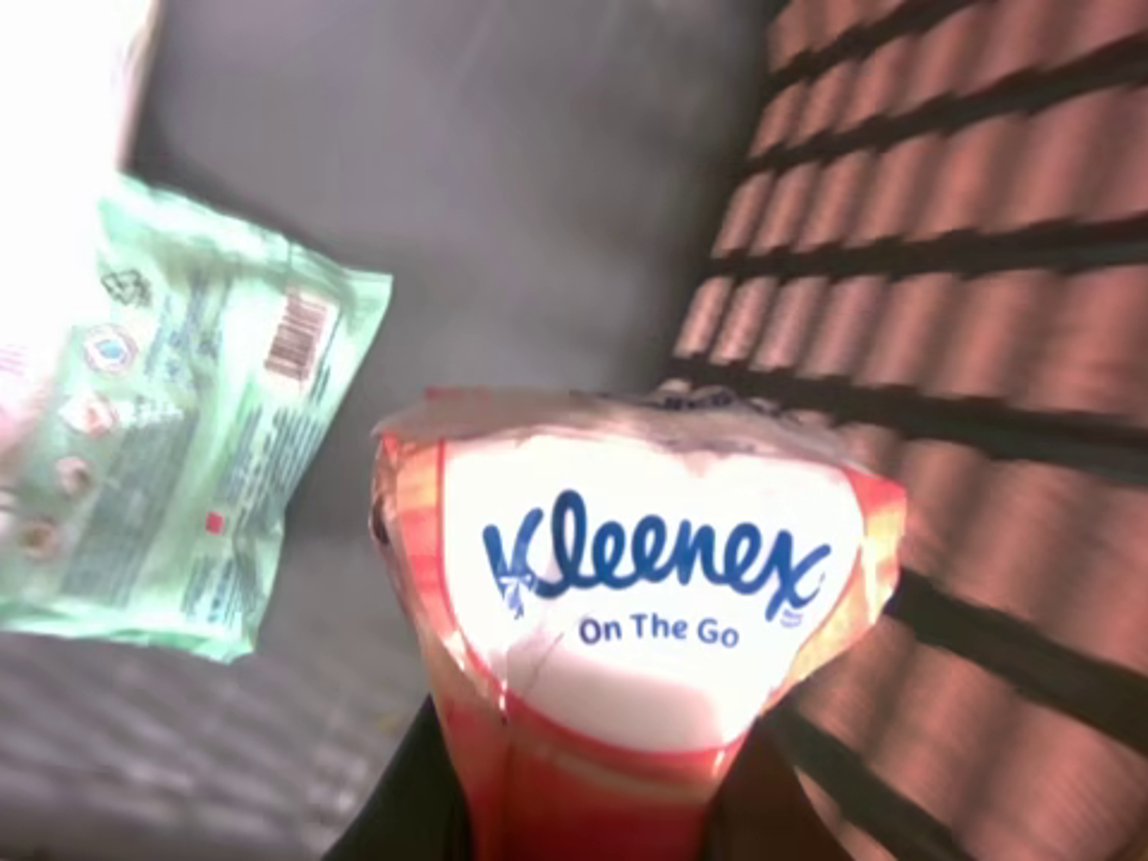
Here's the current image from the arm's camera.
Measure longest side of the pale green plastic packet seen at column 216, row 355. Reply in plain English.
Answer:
That's around 12.9 cm.
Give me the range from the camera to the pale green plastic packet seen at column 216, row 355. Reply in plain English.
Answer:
The pale green plastic packet seen at column 216, row 355 sits about 22.6 cm away.
